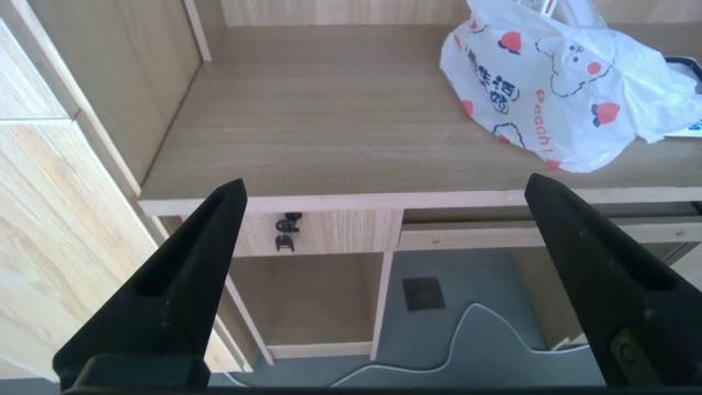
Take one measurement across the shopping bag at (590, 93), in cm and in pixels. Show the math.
True size ≈ 26.5 cm
Opposite edges: (464, 22), (664, 136)
Size in pixels = √((664 − 464)² + (136 − 22)²) = 230 px
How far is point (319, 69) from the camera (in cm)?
59.4
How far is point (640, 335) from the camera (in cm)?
7.6
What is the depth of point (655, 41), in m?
0.724
